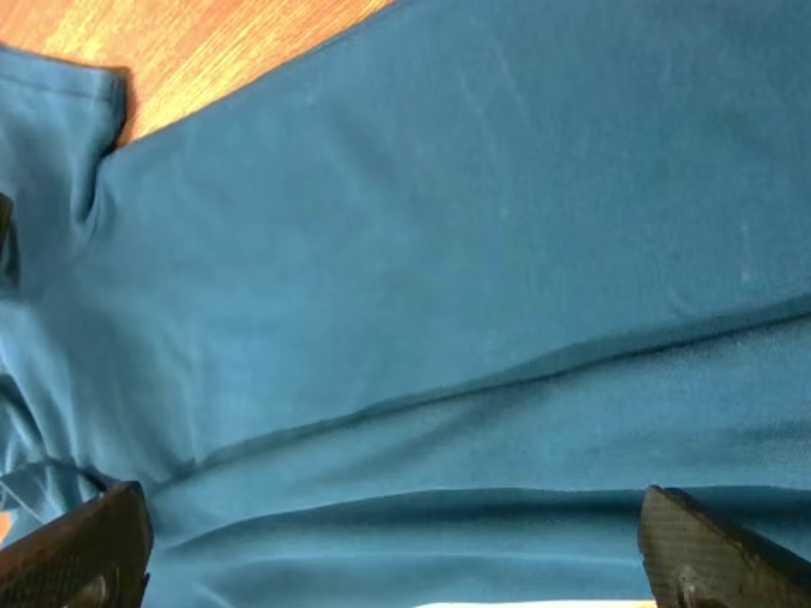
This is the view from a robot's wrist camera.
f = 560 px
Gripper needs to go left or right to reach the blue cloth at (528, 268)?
right
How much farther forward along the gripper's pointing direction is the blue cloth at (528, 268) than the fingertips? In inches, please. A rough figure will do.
7
